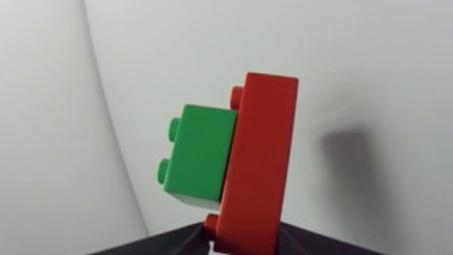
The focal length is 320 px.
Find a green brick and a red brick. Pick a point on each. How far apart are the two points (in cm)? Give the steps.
Green brick: pixel (199, 165), depth ≈ 11.3 cm
Red brick: pixel (255, 168), depth ≈ 11.1 cm
Gap across the image ≈ 2.0 cm
Depth gap = 11.3 − 11.1 = 0.2 cm
Straight-line distance = √(gap across the image² + depth gap²) = √(2.0² + 0.2²) = 2.0 cm
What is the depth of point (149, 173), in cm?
46.6
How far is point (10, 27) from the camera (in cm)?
54.7
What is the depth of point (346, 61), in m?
0.127
